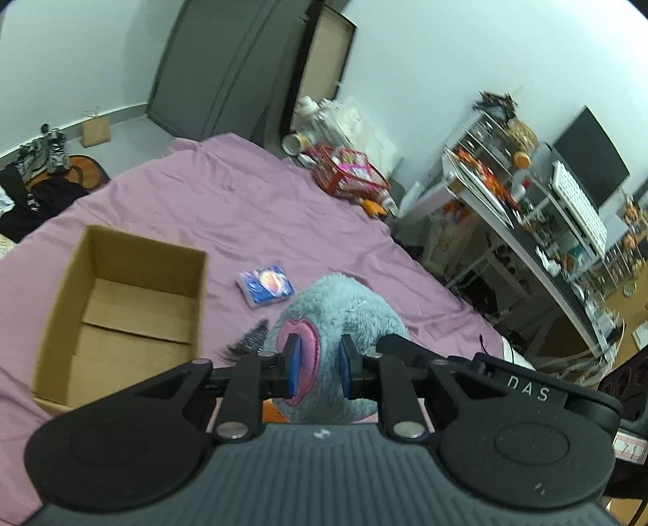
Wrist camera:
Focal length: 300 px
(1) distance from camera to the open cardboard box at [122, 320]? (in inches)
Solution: 12 inches or so.
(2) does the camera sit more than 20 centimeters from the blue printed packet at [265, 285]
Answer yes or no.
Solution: Yes
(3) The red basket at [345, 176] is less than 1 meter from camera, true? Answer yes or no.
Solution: Yes
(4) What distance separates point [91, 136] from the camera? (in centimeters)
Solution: It's about 95 centimeters away.
